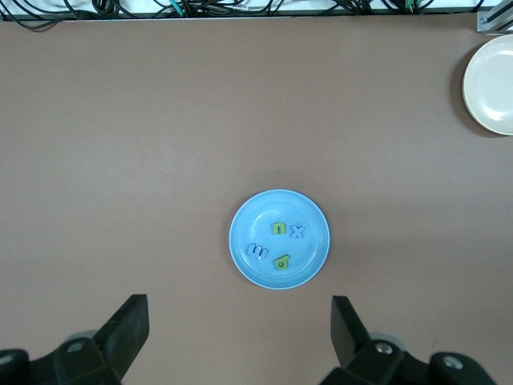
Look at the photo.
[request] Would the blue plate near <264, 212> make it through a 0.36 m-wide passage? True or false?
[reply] true
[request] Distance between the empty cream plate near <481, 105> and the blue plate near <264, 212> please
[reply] That's roughly 0.495 m.
